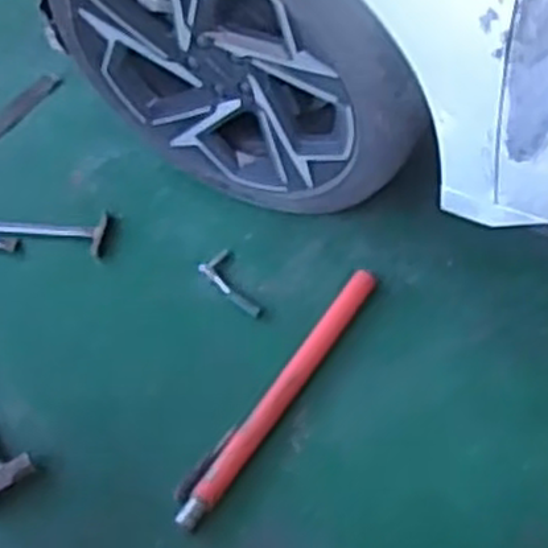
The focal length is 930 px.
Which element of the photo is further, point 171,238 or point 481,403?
point 171,238

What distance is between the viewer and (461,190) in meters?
1.465

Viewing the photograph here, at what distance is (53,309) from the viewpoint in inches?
66.85

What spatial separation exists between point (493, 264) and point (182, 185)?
0.629m

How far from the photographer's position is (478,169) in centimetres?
139.6

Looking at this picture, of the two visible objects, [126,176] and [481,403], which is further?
[126,176]

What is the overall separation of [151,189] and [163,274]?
0.215 metres

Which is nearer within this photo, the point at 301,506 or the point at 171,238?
the point at 301,506

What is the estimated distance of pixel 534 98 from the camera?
3.943 ft

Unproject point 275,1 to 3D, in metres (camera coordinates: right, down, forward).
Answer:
(0.002, -0.397, 1.357)

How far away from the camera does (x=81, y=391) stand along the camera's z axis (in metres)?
1.610

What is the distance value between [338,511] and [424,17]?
2.509 feet

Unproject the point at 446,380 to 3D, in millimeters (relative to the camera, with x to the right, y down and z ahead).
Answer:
(294, 182, 1559)

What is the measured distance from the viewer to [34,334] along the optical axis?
167.1 cm

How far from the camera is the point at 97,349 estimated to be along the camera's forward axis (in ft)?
5.388

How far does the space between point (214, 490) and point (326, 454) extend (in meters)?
0.190

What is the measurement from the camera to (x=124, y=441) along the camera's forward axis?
5.039 feet

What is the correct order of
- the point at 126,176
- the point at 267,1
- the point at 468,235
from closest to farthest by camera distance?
the point at 267,1 → the point at 468,235 → the point at 126,176

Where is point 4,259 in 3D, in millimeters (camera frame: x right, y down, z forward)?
(-502, -27, 1765)

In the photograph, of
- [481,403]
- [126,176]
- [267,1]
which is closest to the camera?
[267,1]

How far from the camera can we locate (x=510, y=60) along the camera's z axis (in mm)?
1163

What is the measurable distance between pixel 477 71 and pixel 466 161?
0.656ft

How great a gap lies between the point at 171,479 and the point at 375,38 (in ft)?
2.457
